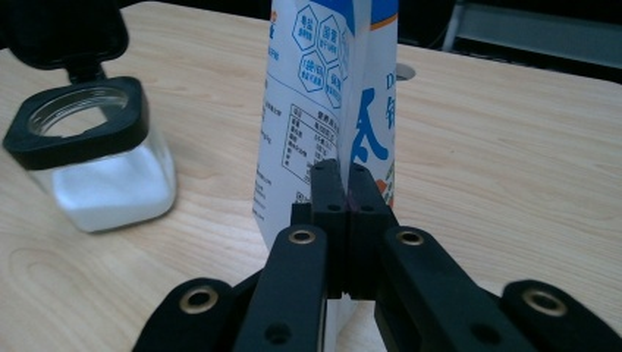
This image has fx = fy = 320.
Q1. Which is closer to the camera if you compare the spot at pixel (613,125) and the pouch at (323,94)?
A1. The pouch at (323,94) is closer.

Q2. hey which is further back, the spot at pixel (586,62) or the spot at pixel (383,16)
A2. That's the spot at pixel (586,62).

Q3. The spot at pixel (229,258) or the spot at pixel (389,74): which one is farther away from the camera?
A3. The spot at pixel (229,258) is farther.

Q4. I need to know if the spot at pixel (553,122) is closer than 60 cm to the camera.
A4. yes

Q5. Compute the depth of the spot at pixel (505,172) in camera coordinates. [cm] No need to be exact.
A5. Maybe 26 cm.

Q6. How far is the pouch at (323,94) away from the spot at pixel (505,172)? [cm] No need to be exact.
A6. Around 22 cm, point to point.

